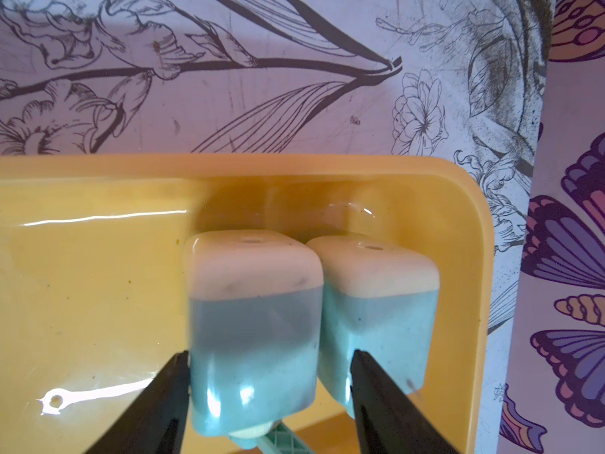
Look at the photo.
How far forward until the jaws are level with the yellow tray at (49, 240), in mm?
59 millimetres
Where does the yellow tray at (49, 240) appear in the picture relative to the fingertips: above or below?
above
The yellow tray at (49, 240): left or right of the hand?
left
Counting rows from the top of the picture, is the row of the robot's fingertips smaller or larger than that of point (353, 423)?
smaller
